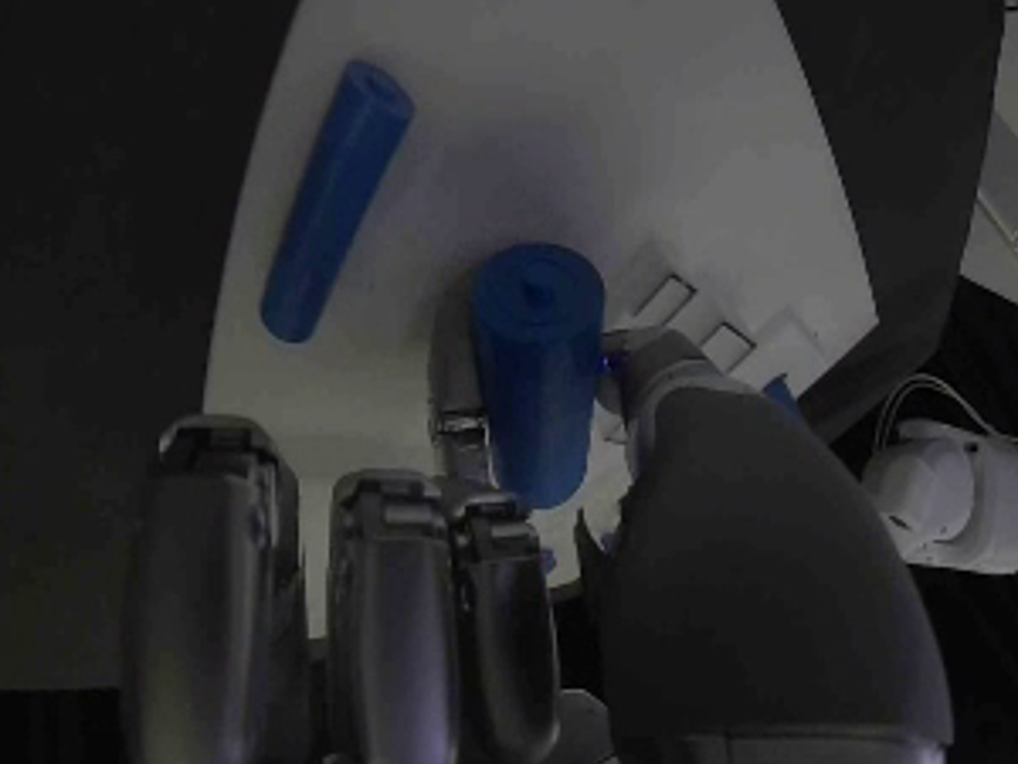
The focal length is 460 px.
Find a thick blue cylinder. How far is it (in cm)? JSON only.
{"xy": [364, 123], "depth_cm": 6.3}
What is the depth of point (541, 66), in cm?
8.1
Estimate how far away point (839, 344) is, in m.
0.288
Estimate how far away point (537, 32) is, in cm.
7.6
